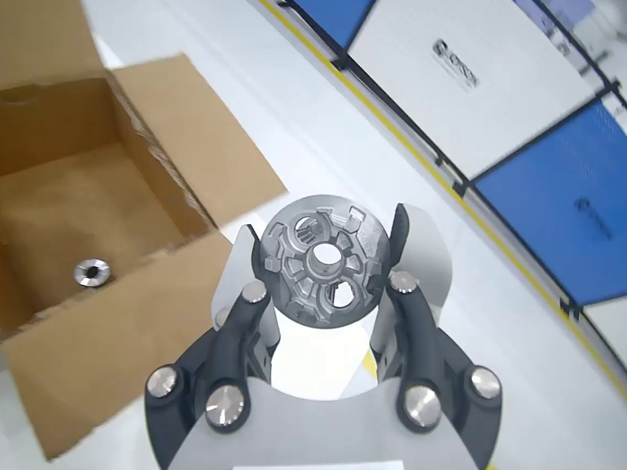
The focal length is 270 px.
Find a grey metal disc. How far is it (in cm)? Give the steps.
Position in the image: (318, 292)
Edges: (325, 195), (325, 328)
Size in the image = 328 − 195 = 133 px
Real size ≈ 5.5 cm
Depth = focal length × real size ÷ size in the image = 270 × 5.5 ÷ 133 = 11.2 cm
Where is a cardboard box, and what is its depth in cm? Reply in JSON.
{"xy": [128, 168], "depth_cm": 46.6}
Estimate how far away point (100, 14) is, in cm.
132.2
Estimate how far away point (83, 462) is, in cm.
29.7
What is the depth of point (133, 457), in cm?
32.2
